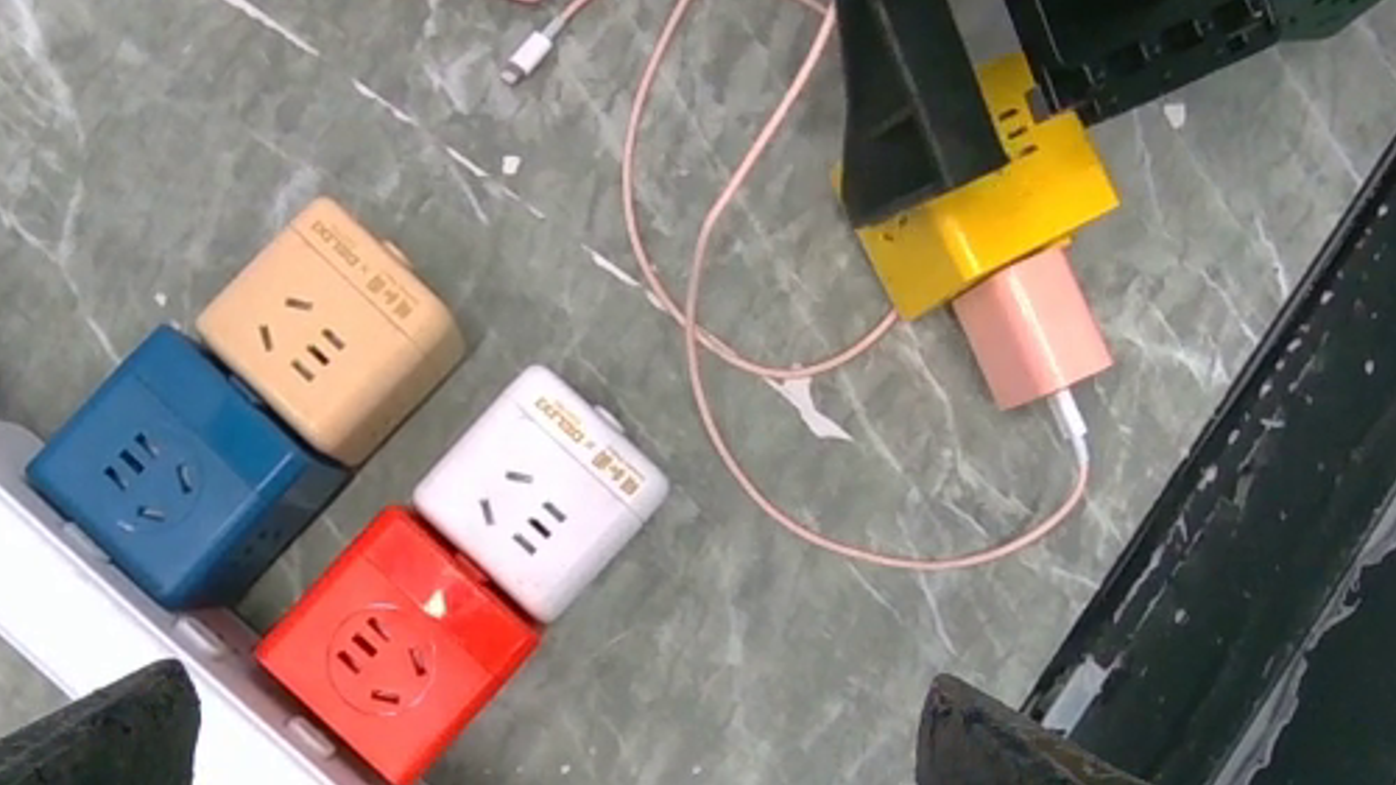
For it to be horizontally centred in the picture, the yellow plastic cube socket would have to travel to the left.
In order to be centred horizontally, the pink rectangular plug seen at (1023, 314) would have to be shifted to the left.
